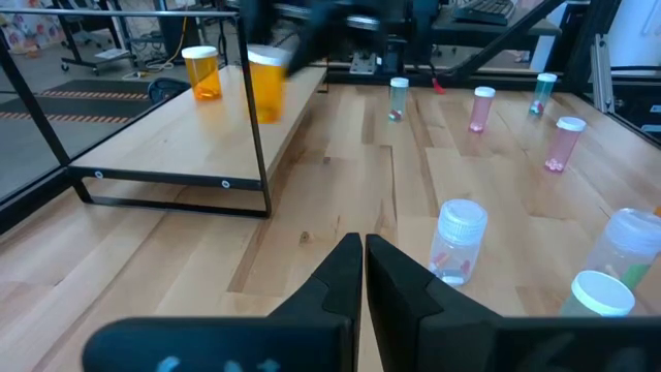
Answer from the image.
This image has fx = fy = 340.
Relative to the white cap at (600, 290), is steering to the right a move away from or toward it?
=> toward
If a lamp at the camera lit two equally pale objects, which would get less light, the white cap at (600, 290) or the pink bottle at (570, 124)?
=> the pink bottle
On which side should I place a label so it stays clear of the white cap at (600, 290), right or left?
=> left
